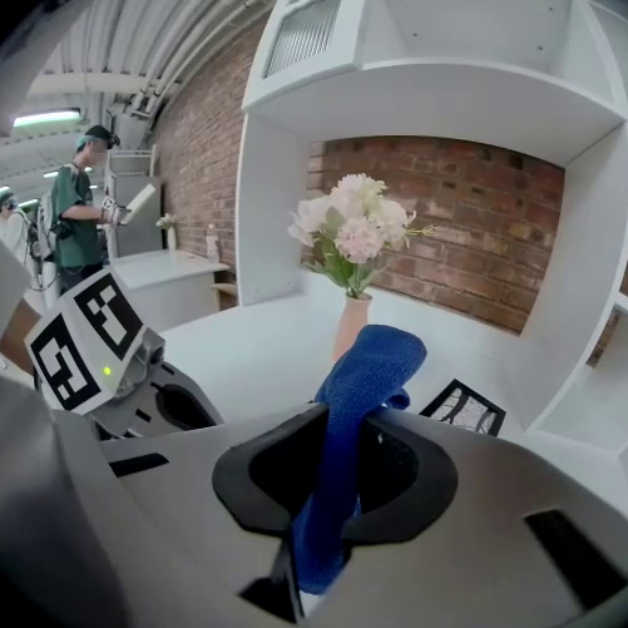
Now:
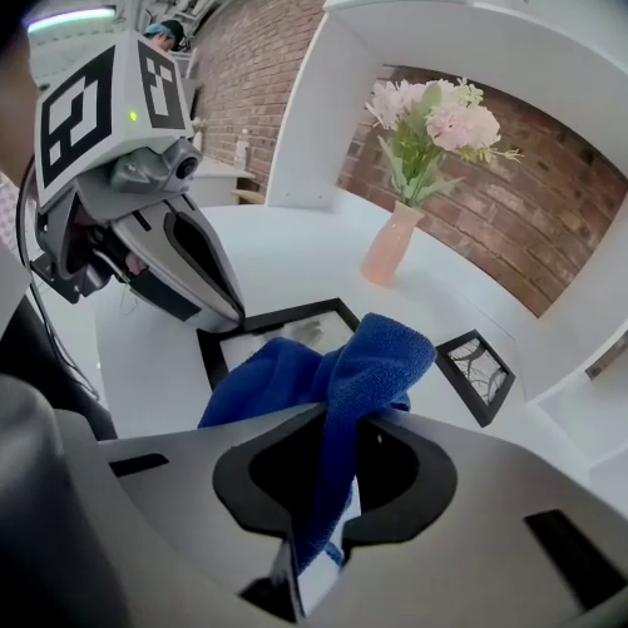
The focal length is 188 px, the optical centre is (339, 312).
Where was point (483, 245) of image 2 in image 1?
[445, 285]
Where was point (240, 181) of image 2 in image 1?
[216, 275]
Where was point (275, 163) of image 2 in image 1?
[238, 263]
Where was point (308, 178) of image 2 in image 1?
[273, 271]
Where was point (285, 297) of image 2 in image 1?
[267, 411]
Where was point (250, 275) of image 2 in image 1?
[235, 394]
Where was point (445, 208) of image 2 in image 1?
[401, 263]
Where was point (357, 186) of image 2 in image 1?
[320, 262]
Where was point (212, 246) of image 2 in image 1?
[196, 398]
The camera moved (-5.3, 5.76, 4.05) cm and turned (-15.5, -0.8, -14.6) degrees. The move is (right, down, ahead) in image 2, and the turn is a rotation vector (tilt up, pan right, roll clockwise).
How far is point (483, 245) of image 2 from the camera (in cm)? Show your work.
Match in image 1: (445, 285)
Lens distortion: too large to triangulate
Estimated depth ≈ 42.6 cm
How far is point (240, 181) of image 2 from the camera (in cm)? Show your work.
Match in image 1: (216, 275)
Lens distortion: too large to triangulate
Estimated depth ≈ 79.6 cm
